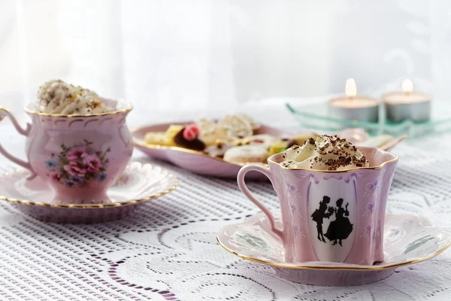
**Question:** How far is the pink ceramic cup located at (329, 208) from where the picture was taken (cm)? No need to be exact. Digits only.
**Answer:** 60

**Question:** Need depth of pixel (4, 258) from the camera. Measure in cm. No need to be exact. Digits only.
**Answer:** 65

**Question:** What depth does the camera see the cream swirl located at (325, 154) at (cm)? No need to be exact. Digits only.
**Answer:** 60

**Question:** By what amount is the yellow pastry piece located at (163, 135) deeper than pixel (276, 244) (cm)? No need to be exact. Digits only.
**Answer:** 25

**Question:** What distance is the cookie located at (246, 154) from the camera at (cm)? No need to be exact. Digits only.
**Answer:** 80

